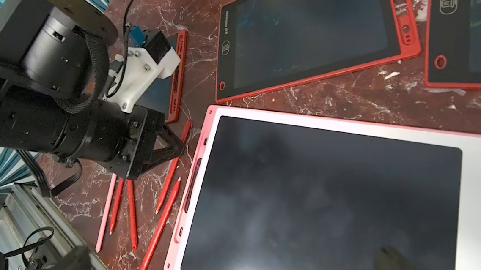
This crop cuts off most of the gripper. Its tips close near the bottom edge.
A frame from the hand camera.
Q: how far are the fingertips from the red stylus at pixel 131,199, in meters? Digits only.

0.336

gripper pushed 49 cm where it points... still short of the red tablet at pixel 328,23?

No.

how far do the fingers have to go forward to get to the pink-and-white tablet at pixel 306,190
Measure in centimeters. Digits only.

13.8

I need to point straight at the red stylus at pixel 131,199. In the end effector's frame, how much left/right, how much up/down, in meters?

left: 0.138, then down: 0.204

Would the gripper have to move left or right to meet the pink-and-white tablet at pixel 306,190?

right

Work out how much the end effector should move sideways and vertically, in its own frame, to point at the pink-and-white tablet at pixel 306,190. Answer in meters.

right: 0.069, then down: 0.102

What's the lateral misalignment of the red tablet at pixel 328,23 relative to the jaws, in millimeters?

right: 104

